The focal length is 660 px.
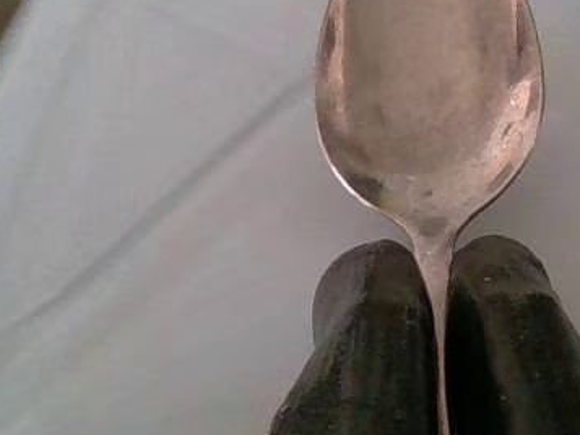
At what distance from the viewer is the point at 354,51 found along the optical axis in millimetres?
117

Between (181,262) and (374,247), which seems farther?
(181,262)

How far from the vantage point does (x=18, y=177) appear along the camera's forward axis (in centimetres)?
15.4

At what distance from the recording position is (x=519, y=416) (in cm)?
6.0

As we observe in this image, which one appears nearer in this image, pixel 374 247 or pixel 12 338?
pixel 374 247

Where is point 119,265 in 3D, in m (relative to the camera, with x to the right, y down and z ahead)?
(-0.032, 0.009, 0.129)

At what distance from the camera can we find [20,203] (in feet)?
0.487

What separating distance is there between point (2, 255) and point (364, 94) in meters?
0.080

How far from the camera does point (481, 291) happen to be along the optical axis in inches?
2.91

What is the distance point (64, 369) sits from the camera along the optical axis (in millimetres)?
120

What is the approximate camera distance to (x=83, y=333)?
0.405 feet

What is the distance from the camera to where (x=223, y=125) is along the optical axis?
0.145 metres

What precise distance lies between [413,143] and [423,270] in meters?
0.025

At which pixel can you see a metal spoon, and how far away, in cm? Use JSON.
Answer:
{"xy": [431, 43], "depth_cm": 11.3}

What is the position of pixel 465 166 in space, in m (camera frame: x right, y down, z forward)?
(0.029, -0.009, 0.108)

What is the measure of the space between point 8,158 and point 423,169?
9.8cm

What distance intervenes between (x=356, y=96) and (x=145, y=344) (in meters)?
0.057

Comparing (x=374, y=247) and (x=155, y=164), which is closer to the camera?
(x=374, y=247)
